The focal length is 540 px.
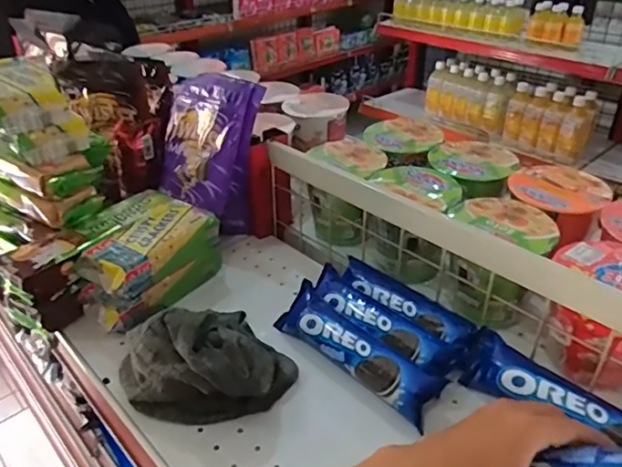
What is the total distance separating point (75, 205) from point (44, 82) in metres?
0.138

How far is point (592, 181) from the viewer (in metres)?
0.621

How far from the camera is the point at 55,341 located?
597mm

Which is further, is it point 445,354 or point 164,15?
point 164,15

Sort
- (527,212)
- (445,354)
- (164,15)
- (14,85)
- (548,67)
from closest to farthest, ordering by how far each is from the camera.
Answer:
(445,354) → (527,212) → (14,85) → (548,67) → (164,15)

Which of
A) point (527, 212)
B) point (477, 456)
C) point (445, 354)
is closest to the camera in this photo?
point (477, 456)

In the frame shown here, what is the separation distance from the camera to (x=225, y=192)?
70.6 cm

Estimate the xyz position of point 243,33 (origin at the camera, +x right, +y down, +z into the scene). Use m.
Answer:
(-0.322, -0.950, 2.549)

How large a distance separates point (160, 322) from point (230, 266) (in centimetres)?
19.0

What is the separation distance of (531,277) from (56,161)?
0.528 m

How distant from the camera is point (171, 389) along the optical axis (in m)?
0.476

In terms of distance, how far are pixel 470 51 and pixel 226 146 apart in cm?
146.8

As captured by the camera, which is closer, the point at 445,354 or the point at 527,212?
the point at 445,354

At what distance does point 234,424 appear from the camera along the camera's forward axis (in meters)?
0.482

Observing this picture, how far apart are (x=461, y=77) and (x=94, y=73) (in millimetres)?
1360

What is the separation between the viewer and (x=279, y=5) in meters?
2.625

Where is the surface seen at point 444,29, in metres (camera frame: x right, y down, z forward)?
(0.456, -0.695, 1.832)

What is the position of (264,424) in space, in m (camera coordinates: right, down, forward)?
(-0.041, 0.172, 0.483)

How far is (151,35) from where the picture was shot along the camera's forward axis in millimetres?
2243

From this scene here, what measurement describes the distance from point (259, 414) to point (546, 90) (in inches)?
58.93

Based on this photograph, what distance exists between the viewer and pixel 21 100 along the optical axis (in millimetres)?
559

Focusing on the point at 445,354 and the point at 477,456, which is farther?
the point at 445,354

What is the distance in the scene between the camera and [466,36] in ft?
5.942
